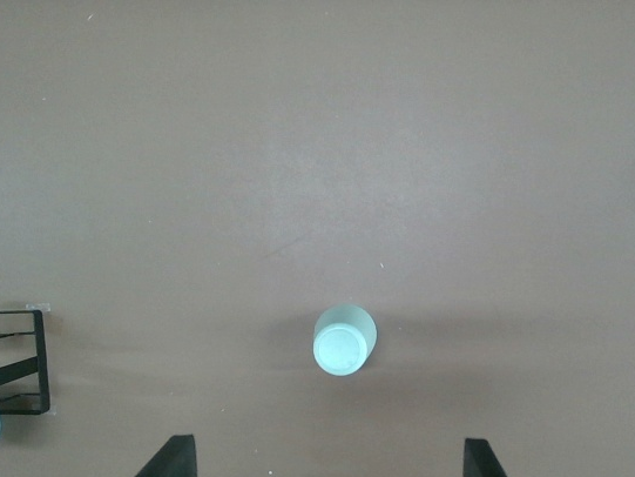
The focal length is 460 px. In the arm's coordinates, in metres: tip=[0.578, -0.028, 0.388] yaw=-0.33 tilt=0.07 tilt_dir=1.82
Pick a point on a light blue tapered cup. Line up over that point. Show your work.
Light blue tapered cup: pixel (344, 329)
Where the gripper would land: (364, 316)
Error right in the picture ≈ -0.019 m
Error up in the picture ≈ -0.006 m
Picture right, in the arm's axes = (cos(yaw), sin(yaw)) = (cos(-0.33), sin(-0.33)) = (0.946, -0.324)
Picture up, in the arm's axes = (-sin(yaw), cos(yaw)) = (0.324, 0.946)
Move = error right × picture right + error up × picture up = -0.019 × (0.946, -0.324) + (-0.006) × (0.324, 0.946) = (-0.020, 0.000) m
Target = tip + move = (0.578, -0.028) + (-0.020, 0.000) = (0.558, -0.028) m
Length of the move = √((-0.020)² + 0.000²) = 0.02000 m
Lined up before moving (within 0.02 m)? 0.02000 ≥ 0.02, so no
